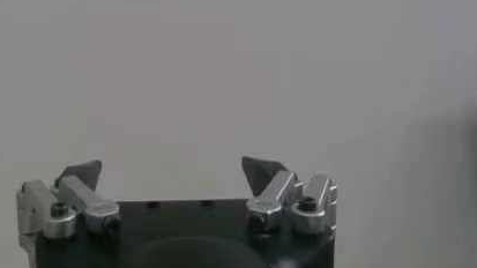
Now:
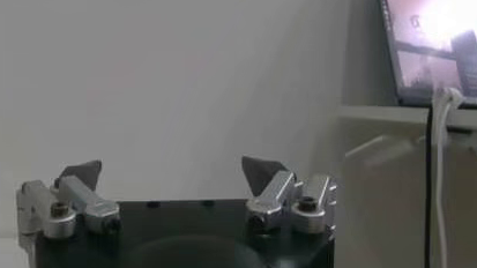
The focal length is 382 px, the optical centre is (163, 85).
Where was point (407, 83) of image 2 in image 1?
out of view
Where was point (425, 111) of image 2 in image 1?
out of view
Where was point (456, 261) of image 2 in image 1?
out of view
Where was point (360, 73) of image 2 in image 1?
out of view
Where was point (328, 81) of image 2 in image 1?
[463, 245]
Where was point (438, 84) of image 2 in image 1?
out of view
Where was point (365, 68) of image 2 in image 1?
out of view
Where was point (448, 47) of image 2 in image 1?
out of view
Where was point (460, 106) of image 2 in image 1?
out of view
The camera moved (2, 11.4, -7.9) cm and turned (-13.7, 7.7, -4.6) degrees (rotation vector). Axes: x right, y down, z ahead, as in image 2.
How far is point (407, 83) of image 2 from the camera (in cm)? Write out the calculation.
Match in image 1: out of view, so can't triangulate
Estimated depth ≈ 56.8 cm
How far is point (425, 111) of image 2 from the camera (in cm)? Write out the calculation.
Match in image 1: out of view, so can't triangulate
Estimated depth ≈ 46.9 cm
